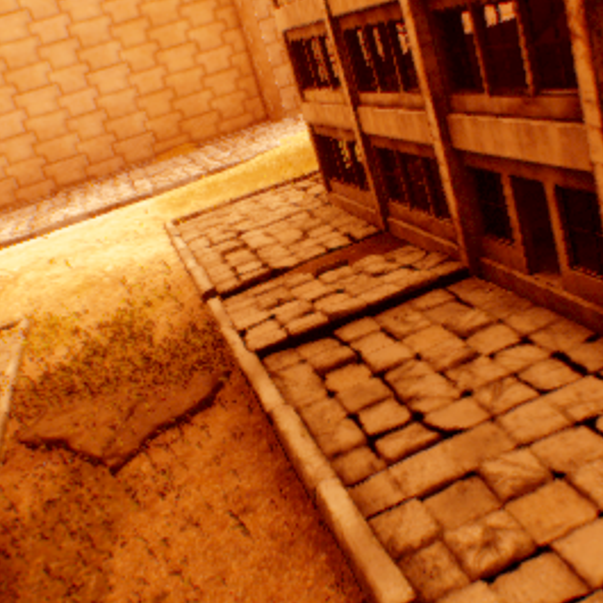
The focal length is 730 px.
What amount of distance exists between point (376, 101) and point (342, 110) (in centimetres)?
243

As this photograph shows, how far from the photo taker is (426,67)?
13.8m

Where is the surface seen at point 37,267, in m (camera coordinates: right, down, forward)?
(-9.66, -1.32, 26.82)

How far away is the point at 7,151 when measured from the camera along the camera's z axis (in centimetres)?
3978

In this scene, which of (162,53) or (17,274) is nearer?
(17,274)

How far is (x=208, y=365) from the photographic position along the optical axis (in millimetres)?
15539

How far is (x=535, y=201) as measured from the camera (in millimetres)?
17393

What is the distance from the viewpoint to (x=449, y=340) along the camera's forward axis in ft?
42.0

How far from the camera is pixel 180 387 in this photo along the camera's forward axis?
1504 cm

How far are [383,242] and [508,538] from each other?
1196cm

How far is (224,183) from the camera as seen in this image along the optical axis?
31.6 meters

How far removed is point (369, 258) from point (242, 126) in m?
26.7

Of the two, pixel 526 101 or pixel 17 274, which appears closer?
pixel 526 101

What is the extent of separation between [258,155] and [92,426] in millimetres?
21327

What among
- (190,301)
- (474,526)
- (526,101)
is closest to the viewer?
(474,526)

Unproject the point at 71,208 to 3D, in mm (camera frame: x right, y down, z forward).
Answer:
(-11038, -4580, 35043)

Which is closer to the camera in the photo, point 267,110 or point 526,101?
point 526,101

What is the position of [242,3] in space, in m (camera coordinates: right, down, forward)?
(-3.33, -17.02, 40.62)

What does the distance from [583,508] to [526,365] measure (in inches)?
135

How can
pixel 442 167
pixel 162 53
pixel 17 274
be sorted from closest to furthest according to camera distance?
pixel 442 167
pixel 17 274
pixel 162 53

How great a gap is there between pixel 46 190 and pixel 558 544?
38.2 meters

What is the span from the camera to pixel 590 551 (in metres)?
7.72

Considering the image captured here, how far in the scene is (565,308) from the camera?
12.6 m
